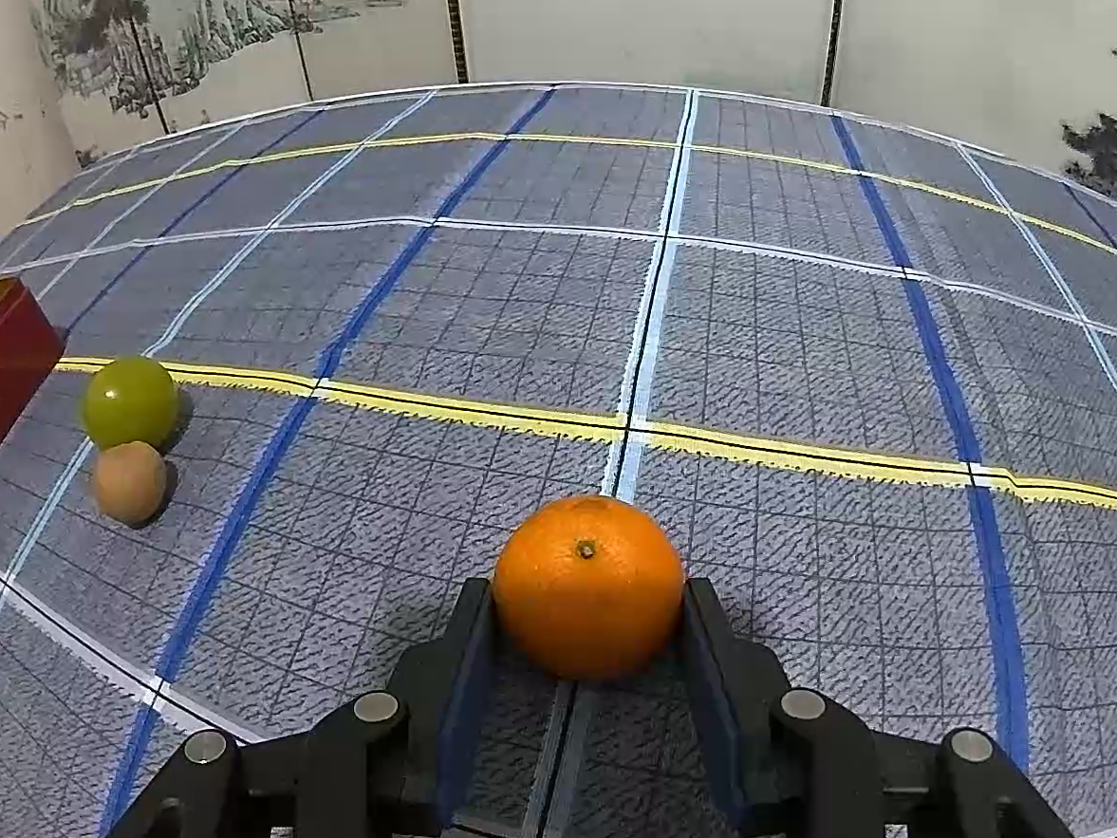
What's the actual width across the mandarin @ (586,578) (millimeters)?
Approx. 37 millimeters
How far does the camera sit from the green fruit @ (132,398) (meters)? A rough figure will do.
Approx. 0.15 meters
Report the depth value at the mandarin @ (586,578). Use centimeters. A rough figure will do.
Approx. 11 centimeters
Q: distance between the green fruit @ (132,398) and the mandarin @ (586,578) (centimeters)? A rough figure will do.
Approx. 16 centimeters
